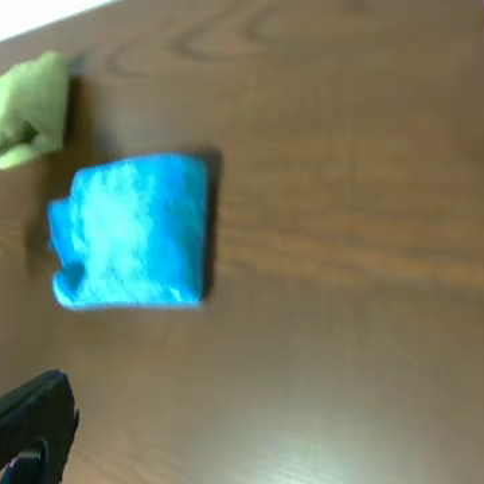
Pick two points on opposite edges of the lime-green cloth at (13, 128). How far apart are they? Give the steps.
True span ≈ 12.7 cm
Edge pixels: (10, 167), (20, 64)
Apparent span = sqrt((20 - 10)^2 + (167 - 64)^2) = 103 px
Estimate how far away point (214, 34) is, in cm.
45.0
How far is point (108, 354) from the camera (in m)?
0.389
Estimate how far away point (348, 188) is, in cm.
32.4
